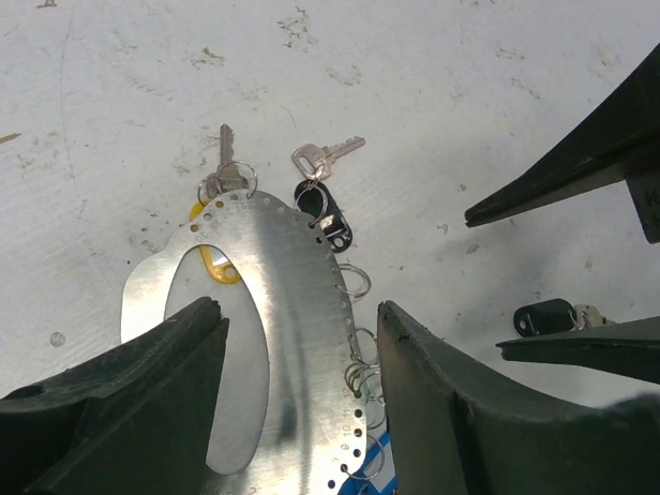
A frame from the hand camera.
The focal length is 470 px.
- how far away is the point at [28, 76] from the camera in this shot
No need to be exact. Spell it out.
- Twenty-five centimetres
- Which object lies further away from the lens, the point at [17, 174] or the point at [618, 19]?
- The point at [618, 19]
- I want to know how far the point at [155, 185] is from the camera. No need to be exact. Spell it out.
- Twenty-five centimetres
